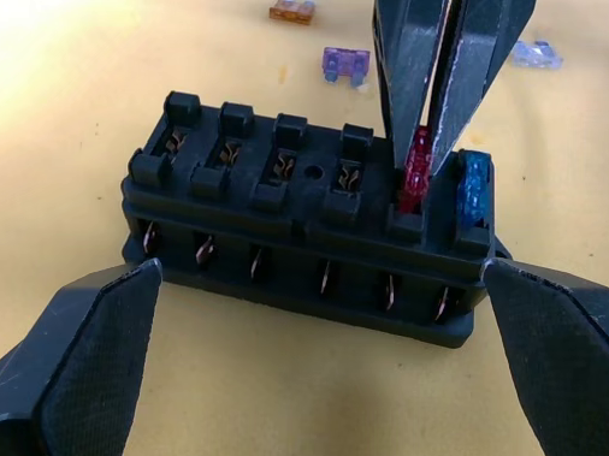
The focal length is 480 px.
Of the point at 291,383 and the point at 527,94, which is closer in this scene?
the point at 291,383

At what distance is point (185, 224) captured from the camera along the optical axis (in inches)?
4.80

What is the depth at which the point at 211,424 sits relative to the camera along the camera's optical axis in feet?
0.365

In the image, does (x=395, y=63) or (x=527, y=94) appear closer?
(x=395, y=63)

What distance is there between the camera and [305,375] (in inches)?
4.81

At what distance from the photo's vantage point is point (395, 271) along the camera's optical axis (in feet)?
0.381

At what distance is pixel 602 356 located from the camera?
0.221 ft

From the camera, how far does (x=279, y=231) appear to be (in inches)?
4.64

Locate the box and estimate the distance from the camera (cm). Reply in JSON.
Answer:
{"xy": [302, 232], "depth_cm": 11.9}

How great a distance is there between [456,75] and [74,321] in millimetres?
95

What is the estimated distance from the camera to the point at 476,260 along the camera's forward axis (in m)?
0.112

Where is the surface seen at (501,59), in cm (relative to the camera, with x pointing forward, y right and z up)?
(10.9, 4.4, 3.8)

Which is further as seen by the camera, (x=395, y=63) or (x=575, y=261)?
(x=575, y=261)

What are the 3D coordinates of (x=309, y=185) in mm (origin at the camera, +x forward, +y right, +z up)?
(123, 1, 11)

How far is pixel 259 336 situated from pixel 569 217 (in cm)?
11.3

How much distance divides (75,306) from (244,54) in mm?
166

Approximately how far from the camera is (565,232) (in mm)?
159

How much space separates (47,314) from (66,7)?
0.693ft
